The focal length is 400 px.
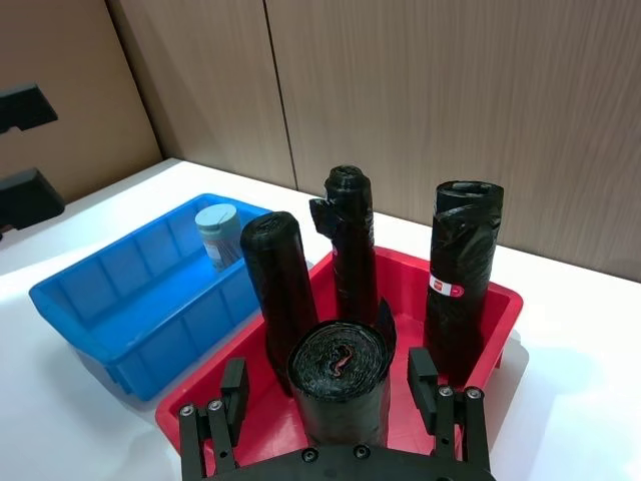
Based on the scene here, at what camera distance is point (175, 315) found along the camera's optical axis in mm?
349

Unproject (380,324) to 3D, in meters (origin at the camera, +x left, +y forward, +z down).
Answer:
(-0.030, 0.190, 0.040)

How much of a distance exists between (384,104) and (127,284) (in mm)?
385

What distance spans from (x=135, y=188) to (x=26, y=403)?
1.559 feet

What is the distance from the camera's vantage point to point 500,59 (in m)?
0.384

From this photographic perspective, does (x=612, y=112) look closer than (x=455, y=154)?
Yes

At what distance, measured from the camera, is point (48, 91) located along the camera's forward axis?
0.682 m

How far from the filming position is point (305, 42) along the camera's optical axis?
0.513 metres

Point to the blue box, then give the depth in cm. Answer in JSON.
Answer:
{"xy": [100, 301], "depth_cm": 45.9}

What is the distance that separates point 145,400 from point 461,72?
450mm

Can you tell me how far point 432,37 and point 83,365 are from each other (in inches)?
19.69

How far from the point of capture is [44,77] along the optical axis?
671 mm

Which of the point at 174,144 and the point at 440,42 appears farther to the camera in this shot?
the point at 174,144

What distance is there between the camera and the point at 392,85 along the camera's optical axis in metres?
0.470

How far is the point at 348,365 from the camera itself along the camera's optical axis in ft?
0.557

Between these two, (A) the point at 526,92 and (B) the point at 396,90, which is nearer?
(A) the point at 526,92

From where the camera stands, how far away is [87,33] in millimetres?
704

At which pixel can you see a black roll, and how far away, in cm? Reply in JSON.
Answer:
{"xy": [338, 377], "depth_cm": 16.6}

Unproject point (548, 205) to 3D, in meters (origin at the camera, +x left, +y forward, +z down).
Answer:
(-0.251, 0.429, -0.038)
